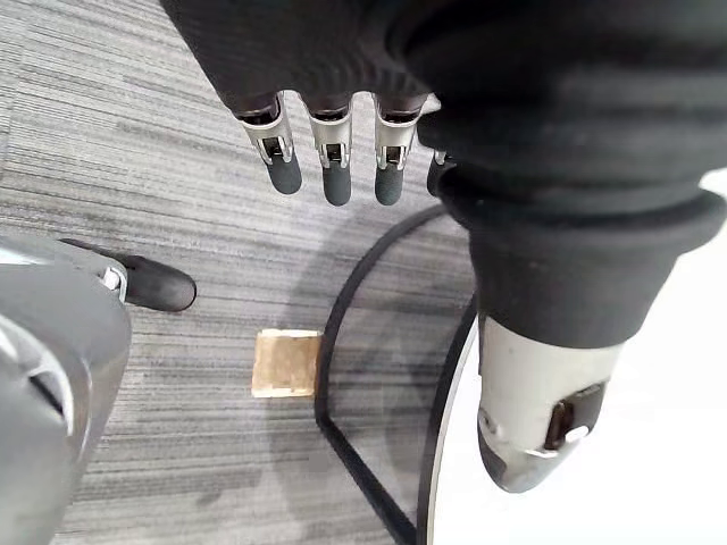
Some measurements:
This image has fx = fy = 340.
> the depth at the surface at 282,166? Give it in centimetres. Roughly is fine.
The surface at 282,166 sits about 17 centimetres away.
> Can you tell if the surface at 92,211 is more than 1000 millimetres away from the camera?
nope
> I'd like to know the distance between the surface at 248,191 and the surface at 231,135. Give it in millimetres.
Around 91 millimetres, point to point.
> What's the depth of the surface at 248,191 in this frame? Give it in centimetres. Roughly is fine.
The camera is 56 centimetres from the surface at 248,191.
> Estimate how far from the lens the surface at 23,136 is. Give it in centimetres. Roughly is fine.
Maybe 46 centimetres.
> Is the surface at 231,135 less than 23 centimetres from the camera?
nope
